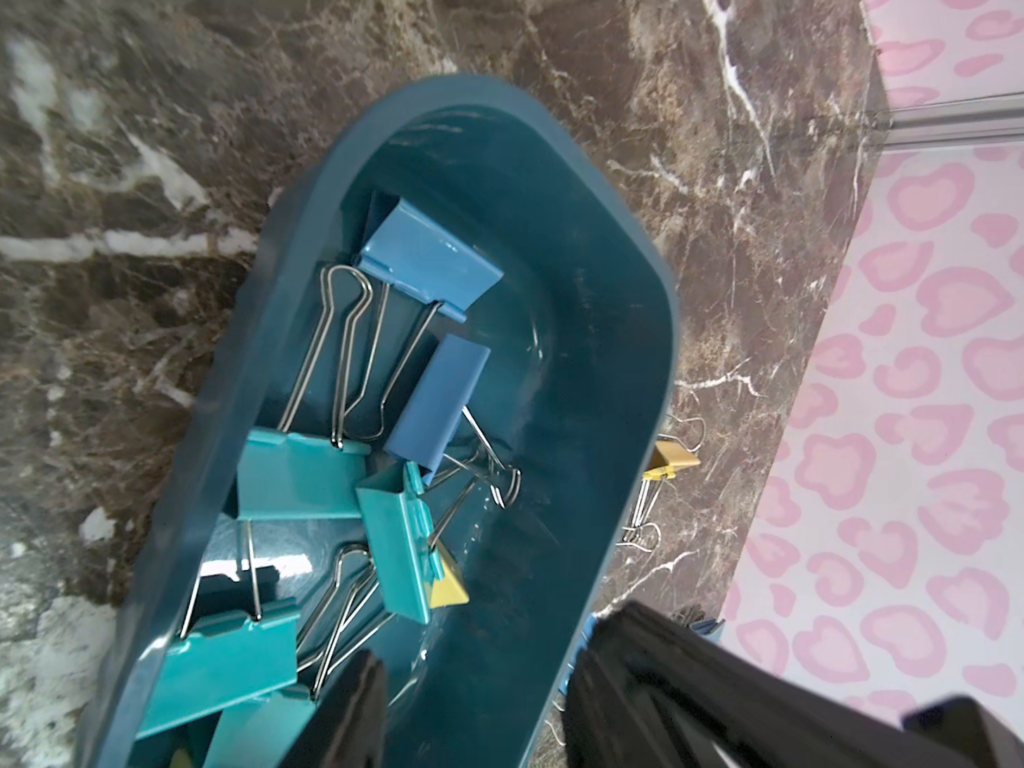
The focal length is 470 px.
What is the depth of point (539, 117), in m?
0.114
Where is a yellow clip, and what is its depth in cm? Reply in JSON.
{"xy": [670, 459], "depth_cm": 32.3}
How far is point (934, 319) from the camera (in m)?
0.533
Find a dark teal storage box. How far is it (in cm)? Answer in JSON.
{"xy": [459, 146], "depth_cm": 12.9}
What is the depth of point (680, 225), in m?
0.288
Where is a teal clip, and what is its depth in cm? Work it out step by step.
Location: (234, 659)
Edges: (199, 621), (229, 706)
Span in the image = √((229 − 199)² + (706 − 621)²) = 90 px
Actual span ≈ 2.7 cm
Depth = focal length × actual span ÷ span in the image = 470 × 2.7 ÷ 90 = 14.1 cm
